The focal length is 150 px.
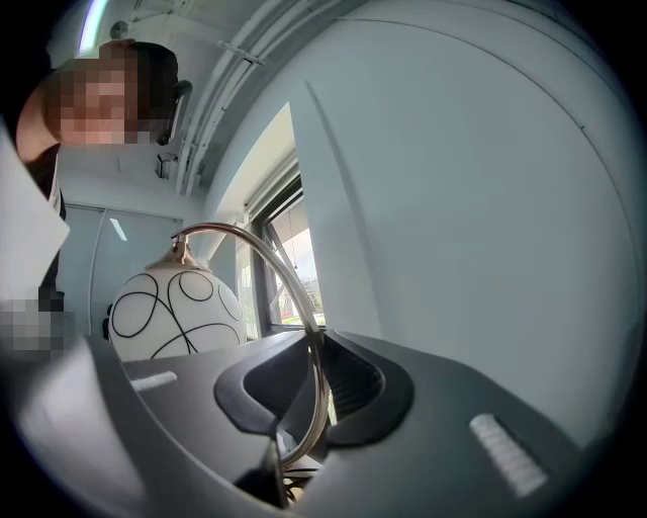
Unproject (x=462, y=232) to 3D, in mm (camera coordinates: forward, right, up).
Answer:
(142, 165, 29)

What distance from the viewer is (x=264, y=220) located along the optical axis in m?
0.963

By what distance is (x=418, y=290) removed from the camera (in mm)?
173

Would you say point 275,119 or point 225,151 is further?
point 225,151

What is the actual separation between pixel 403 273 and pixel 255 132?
2.974ft

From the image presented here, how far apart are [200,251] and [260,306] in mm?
1248

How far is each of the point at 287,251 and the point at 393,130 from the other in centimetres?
70.3

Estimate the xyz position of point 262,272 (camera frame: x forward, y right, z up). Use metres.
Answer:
(0.951, -0.397, -0.102)

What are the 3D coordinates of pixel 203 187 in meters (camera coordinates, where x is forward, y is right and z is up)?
(1.937, -1.902, 1.103)

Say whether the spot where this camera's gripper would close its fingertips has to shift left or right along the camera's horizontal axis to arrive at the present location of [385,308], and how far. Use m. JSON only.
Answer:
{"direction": "right", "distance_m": 0.093}

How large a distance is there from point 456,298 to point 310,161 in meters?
0.368

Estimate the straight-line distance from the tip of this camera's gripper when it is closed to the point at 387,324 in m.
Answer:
0.135

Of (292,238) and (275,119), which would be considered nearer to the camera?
(275,119)

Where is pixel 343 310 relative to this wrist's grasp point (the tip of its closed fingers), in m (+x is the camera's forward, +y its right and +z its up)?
(0.128, 0.039, -0.032)

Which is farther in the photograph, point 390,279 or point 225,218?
point 225,218

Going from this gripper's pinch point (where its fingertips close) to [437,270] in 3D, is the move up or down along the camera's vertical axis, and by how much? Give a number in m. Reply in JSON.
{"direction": "up", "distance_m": 0.036}

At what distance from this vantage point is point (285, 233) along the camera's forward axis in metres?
0.831

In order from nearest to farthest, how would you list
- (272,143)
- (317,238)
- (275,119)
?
(317,238)
(275,119)
(272,143)

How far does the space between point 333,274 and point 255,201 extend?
85.6 centimetres

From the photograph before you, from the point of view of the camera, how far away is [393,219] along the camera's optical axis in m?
0.201

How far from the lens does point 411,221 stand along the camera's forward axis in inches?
7.25

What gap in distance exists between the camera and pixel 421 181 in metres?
0.176

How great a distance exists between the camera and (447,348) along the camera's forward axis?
0.455 ft

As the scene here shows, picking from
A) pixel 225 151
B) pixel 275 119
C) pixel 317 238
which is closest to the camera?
pixel 317 238

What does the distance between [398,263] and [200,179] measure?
296.2cm

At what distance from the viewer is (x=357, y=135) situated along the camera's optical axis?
24.4 cm

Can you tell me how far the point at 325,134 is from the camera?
0.298 meters
